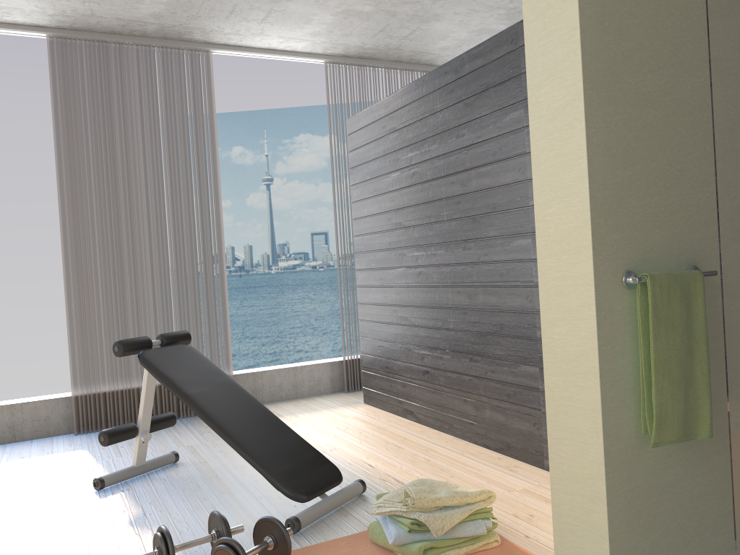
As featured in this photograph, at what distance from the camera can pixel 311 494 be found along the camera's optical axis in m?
2.63

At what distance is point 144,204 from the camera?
4.60m

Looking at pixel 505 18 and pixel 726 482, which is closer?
pixel 726 482

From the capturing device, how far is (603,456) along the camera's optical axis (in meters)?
1.56

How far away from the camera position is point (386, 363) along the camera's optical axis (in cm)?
447

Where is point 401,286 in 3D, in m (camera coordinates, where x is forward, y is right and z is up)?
(4.22, 0.21, -0.06)

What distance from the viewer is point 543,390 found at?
304 centimetres

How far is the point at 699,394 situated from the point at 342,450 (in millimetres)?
2332

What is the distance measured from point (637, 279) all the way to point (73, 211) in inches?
156

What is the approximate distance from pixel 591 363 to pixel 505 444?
1876 mm

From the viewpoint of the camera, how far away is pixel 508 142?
3.16 m

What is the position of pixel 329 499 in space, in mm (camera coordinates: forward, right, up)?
(2690, -168, -933)

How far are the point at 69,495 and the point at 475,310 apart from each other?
226cm

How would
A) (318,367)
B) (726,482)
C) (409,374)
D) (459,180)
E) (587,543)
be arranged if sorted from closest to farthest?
(587,543), (726,482), (459,180), (409,374), (318,367)

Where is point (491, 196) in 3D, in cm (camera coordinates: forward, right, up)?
(331, 62, 42)

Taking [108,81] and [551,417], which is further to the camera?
[108,81]

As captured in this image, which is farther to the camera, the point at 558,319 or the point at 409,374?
the point at 409,374

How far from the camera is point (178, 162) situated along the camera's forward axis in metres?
4.74

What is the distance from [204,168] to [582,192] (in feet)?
12.2

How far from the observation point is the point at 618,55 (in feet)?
5.26

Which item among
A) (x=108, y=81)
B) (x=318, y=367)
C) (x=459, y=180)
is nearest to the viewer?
(x=459, y=180)

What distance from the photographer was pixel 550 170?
167 cm

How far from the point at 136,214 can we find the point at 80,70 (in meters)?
1.05
